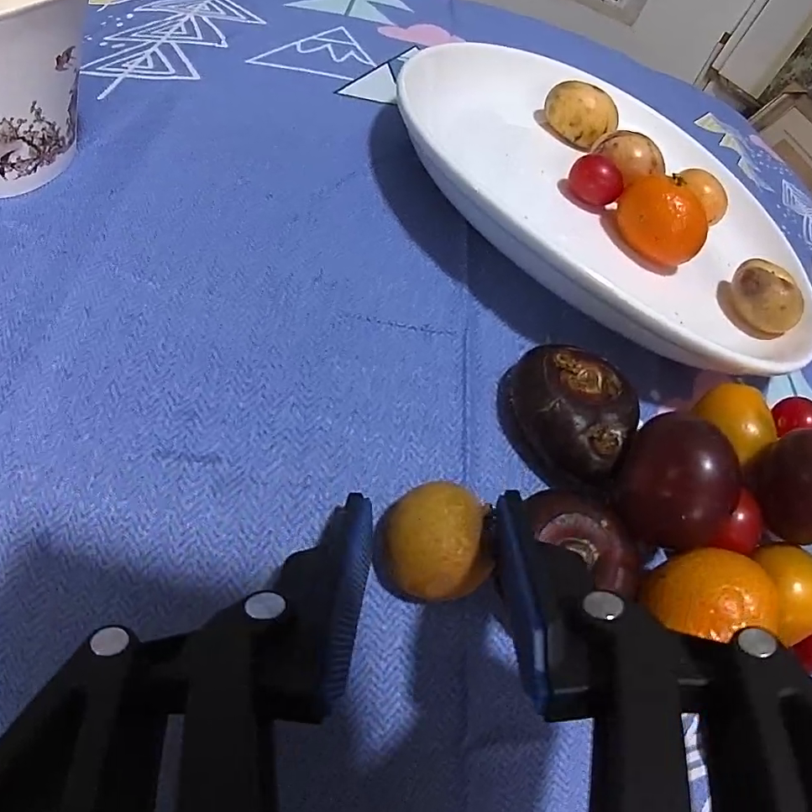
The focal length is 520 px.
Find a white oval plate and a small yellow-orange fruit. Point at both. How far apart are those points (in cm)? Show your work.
White oval plate: at (490, 141), depth ≈ 24.9 cm
Small yellow-orange fruit: at (436, 542), depth ≈ 11.4 cm
Gap in the image plane ≈ 16.5 cm
Depth gap = 24.9 - 11.4 = 13.5 cm
Straight-line distance = √(gap in the image plane² + depth gap²) = √(16.5² + 13.5²) = 21.3 cm
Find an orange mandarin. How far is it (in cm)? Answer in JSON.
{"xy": [662, 221], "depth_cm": 20.8}
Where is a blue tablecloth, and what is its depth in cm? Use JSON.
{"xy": [146, 351], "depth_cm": 13.5}
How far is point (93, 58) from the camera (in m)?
0.214
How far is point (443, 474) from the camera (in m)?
0.146
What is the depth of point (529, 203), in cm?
22.6
